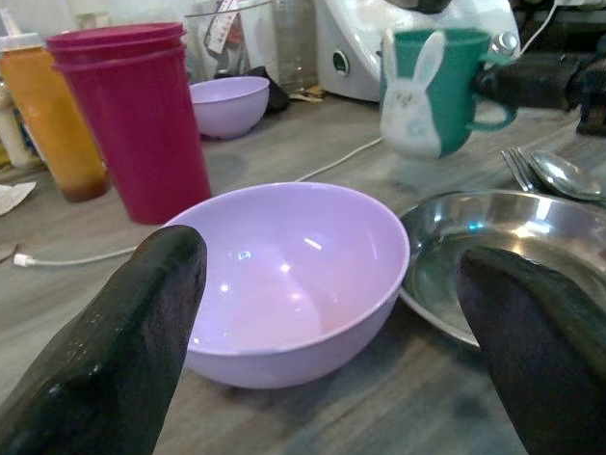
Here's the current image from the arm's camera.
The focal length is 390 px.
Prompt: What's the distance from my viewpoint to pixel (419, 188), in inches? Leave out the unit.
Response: 14.7

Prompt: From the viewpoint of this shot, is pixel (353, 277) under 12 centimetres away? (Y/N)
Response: N

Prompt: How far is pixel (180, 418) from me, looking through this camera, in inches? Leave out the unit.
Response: 7.7

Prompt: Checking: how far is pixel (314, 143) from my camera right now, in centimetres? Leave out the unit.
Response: 50.9

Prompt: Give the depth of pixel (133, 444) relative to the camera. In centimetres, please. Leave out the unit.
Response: 6.3

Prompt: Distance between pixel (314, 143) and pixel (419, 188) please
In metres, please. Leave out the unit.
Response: 0.181

